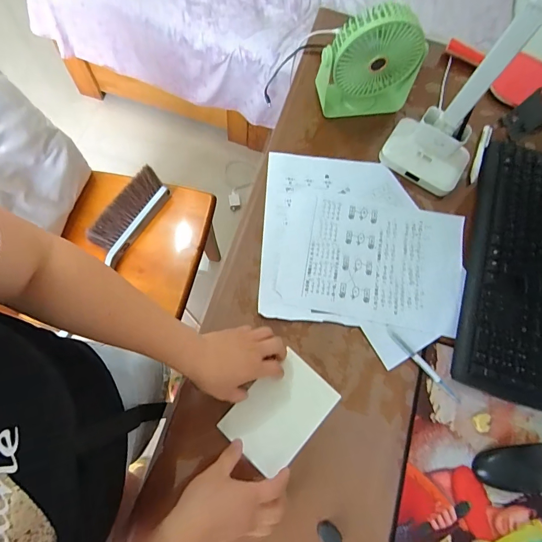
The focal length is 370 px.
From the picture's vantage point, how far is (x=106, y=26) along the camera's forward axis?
3.732ft

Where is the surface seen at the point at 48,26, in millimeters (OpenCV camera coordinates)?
(-718, -789, 1179)

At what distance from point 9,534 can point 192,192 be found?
2.796 ft

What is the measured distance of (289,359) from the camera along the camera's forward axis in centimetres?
53.3

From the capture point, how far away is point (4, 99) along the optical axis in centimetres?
65.8

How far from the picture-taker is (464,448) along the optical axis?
51.0 centimetres

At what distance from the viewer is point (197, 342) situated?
42.2cm

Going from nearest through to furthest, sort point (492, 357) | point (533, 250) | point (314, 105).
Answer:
point (492, 357)
point (533, 250)
point (314, 105)

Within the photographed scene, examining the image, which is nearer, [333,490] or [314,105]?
[333,490]

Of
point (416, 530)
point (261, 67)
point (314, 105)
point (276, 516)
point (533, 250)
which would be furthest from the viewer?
point (261, 67)

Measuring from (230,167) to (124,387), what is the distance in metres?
1.22

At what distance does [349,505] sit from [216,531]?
0.627 ft

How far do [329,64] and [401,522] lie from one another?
26.79 inches

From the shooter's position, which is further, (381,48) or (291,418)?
(381,48)

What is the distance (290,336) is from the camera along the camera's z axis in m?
0.54

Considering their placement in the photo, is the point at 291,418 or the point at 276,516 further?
the point at 291,418

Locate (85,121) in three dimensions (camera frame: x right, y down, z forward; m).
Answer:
(-0.814, -0.654, 1.599)

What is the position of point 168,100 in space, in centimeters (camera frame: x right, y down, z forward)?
(-41.3, -68.8, 147.6)

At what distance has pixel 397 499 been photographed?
48.7cm

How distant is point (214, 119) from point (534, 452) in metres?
1.45

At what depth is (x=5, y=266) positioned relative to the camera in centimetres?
28.1

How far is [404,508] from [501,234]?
0.44 m

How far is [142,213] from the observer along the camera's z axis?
2.931 feet
